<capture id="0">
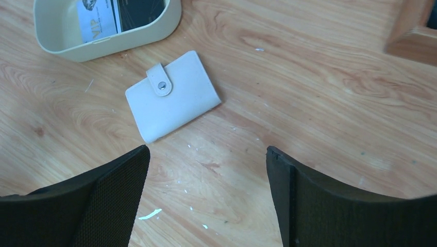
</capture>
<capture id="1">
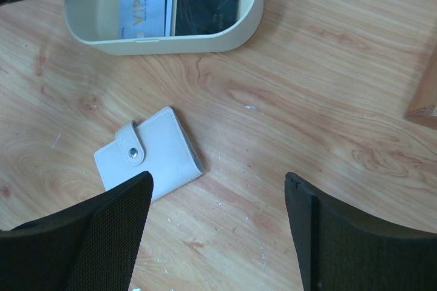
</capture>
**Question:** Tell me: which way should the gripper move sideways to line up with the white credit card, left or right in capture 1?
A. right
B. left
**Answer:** B.

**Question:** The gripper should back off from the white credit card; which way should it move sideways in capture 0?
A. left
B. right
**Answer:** B.

